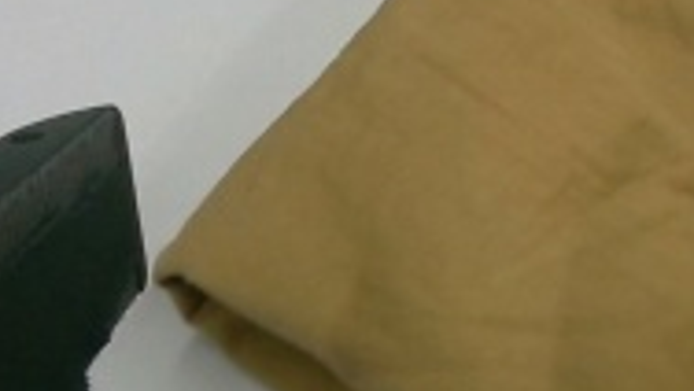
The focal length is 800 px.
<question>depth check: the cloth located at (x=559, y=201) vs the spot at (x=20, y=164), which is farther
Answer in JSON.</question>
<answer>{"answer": "cloth located at (x=559, y=201)"}</answer>
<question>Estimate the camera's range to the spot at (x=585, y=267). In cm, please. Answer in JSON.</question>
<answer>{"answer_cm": 17}</answer>
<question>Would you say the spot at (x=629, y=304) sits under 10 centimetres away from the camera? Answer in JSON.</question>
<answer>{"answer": false}</answer>
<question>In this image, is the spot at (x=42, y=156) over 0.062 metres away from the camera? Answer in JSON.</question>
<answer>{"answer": true}</answer>
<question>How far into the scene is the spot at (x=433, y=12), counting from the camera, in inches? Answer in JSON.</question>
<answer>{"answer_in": 8}</answer>
